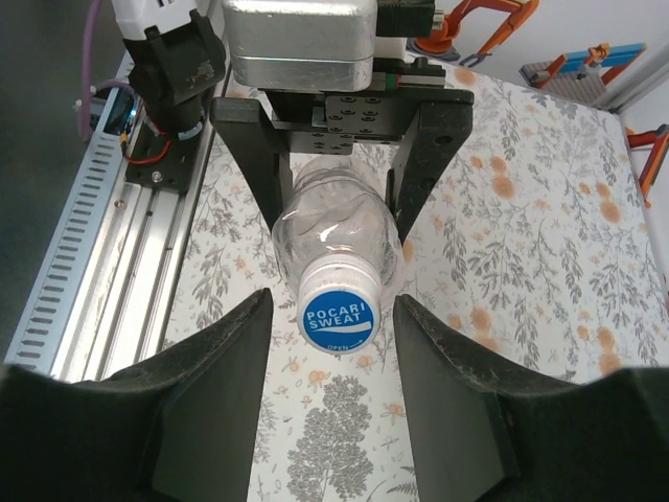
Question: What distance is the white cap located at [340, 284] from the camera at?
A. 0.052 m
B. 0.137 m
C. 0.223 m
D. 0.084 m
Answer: B.

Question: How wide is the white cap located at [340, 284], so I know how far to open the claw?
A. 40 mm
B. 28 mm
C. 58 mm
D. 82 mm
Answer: B.

